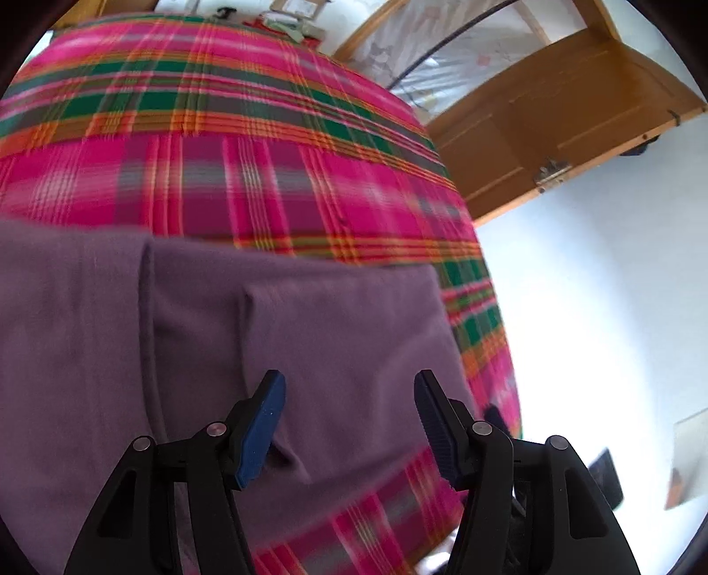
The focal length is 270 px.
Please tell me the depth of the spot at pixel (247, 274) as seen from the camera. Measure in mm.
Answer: Approximately 138 millimeters
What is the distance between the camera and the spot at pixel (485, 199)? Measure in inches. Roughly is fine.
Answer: Approximately 39 inches
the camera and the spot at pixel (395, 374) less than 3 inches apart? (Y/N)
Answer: N
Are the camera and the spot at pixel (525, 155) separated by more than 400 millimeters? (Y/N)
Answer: Y
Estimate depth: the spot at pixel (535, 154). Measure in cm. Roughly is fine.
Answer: Approximately 81 centimeters
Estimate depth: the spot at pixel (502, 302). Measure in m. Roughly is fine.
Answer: Approximately 1.21 meters
